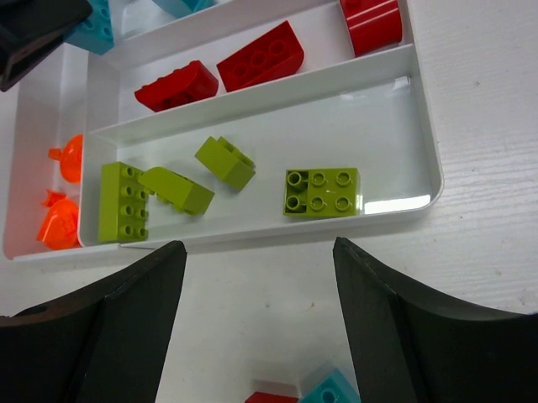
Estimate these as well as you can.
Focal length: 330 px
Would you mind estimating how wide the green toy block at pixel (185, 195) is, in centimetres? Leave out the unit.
2.2
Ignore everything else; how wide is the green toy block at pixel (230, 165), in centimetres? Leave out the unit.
2.3
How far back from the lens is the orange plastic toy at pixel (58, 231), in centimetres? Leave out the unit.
30.1
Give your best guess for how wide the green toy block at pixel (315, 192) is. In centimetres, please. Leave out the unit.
3.1
